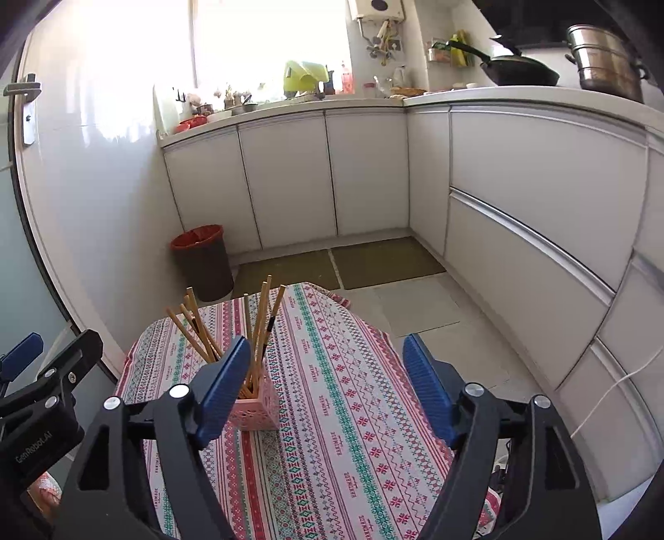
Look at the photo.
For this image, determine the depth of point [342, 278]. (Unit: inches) Roughly 45.4 in.
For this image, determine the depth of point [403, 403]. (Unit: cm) I'd say 35.5 cm.
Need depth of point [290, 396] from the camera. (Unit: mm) Looks like 395 mm.
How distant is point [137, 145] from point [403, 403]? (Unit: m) Around 1.200 m.
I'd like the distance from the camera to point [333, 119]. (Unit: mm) Around 1011 mm.
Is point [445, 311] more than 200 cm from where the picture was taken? no
